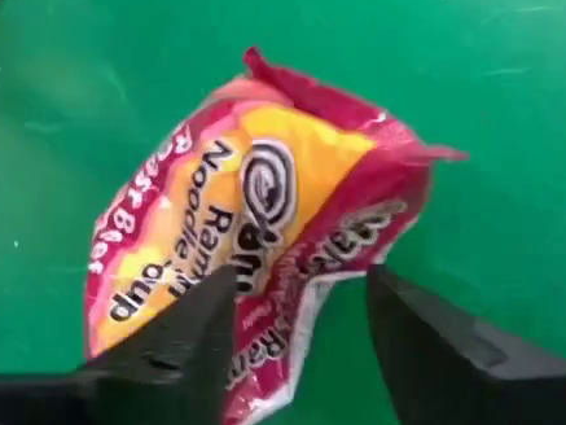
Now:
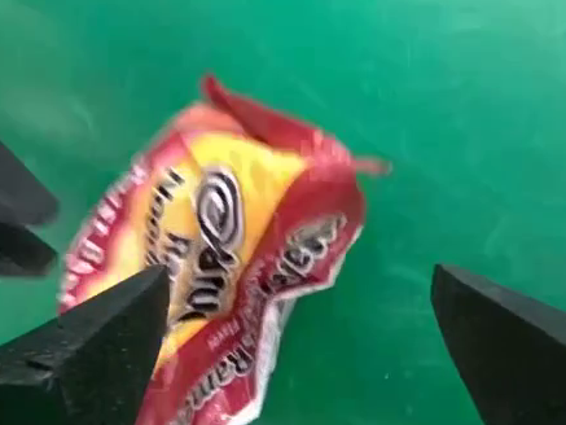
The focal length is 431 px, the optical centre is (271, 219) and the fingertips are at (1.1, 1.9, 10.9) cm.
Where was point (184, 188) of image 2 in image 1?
[231, 160]
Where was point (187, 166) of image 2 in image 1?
[235, 137]
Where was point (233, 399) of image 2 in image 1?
[265, 383]
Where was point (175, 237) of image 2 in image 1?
[216, 211]
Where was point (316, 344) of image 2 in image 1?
[354, 331]
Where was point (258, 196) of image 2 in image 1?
[315, 175]
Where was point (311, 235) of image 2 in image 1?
[364, 219]
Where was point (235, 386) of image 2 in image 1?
[266, 370]
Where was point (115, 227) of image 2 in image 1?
[150, 195]
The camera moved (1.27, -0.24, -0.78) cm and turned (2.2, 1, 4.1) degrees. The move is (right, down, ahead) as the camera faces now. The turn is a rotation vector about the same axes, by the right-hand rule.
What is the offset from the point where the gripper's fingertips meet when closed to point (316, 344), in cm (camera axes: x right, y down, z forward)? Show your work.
Match in image 1: (354, 331)
Lens distortion: small
With the camera's turn undone = (354, 331) rotated by (-2.2, -1, -4.1) degrees = (355, 342)
Parallax in x = 355 − 316 = 39 px
Pixels from centre = 355 − 271 = 84 px
Depth = (focal length × move right − pixels from centre × move ahead) / parallax = (431 × 1.27 − 84 × (-0.78)) / 39 = (547.37 − (-65.52)) / 39 = 612.89 / 39 = 15.7 cm
Right of the camera = (x − centre x) × depth / focal length = (316 − 271) × 15.7 / 431 = 1.6 cm
Down from the camera = (y − centre y) × depth / focal length = (344 − 219) × 15.7 / 431 = 4.6 cm
Offset = (right, down, depth) − fingertips = (1.6, 4.6, 15.7) − (1.1, 1.9, 10.9) = (0.5, 2.7, 4.8) cm
Between the fingers? no
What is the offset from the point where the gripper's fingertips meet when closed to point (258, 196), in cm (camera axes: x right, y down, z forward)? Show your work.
Match in image 1: (315, 175)
Lens distortion: small
With the camera's turn undone = (315, 175) rotated by (-2.2, -1, -4.1) degrees = (305, 189)
Parallax in x = 305 − 258 = 47 px
Pixels from centre = 305 − 271 = 34 px
Depth = (focal length × move right − pixels from centre × move ahead) / parallax = (431 × 1.27 − 34 × (-0.78)) / 47 = (547.37 − (-26.52)) / 47 = 573.89 / 47 = 12.2 cm
Right of the camera = (x − centre x) × depth / focal length = (258 − 271) × 12.2 / 431 = -0.4 cm
Down from the camera = (y − centre y) × depth / focal length = (196 − 219) × 12.2 / 431 = -0.7 cm
Offset = (right, down, depth) − fingertips = (-0.4, -0.7, 12.2) − (1.1, 1.9, 10.9) = (-1.5, -2.6, 1.3) cm
Between the fingers? no
